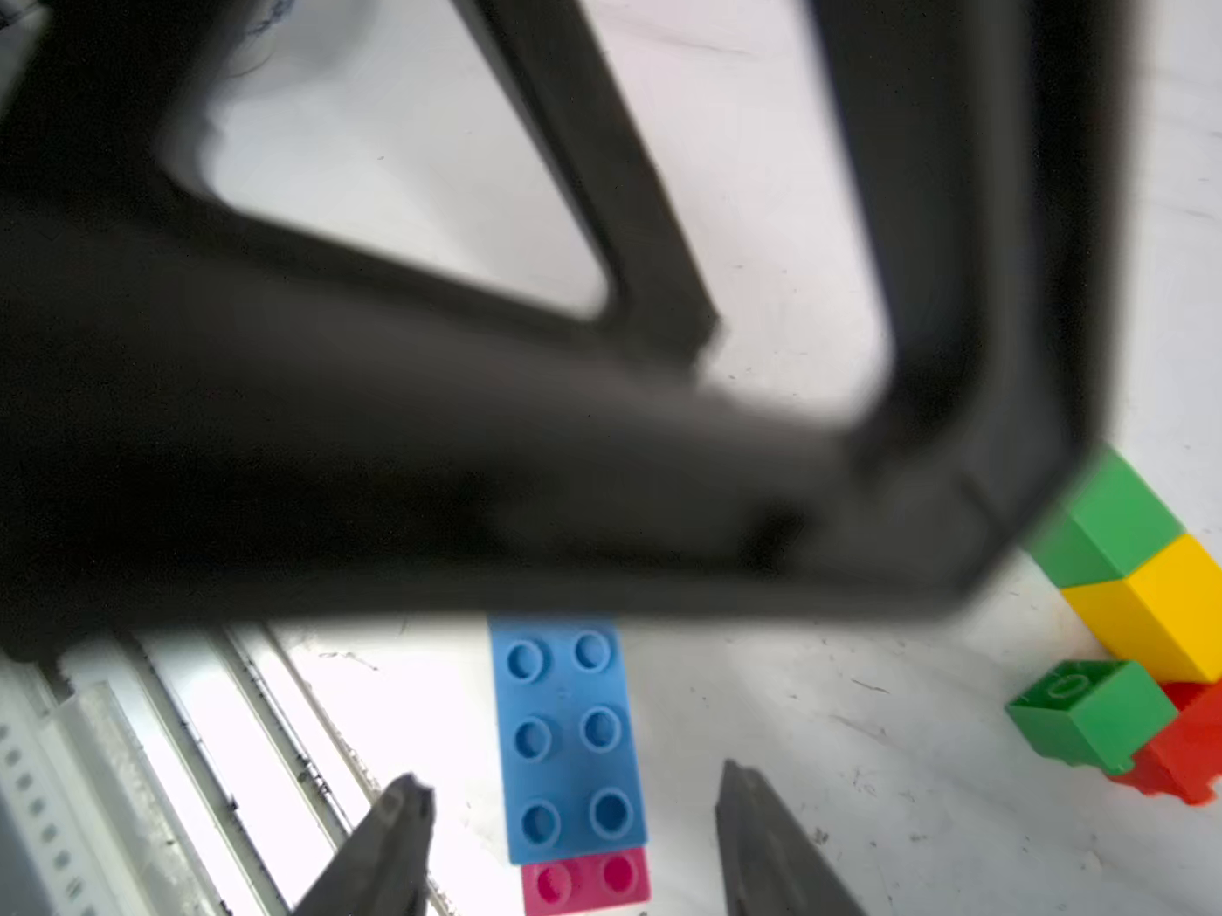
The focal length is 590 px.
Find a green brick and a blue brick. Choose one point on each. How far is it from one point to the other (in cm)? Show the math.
Green brick: pixel (1095, 709), depth ≈ 19.7 cm
Blue brick: pixel (559, 672), depth ≈ 13.6 cm
Gap in the image plane ≈ 18.2 cm
Depth gap = 19.7 - 13.6 = 6.1 cm
Straight-line distance = sqrt(gap in the image plane^2 + depth gap^2) = sqrt(18.2^2 + 6.1^2) = 19.2 cm
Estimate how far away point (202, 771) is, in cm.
22.3
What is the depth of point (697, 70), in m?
0.32
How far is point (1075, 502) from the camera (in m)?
0.22
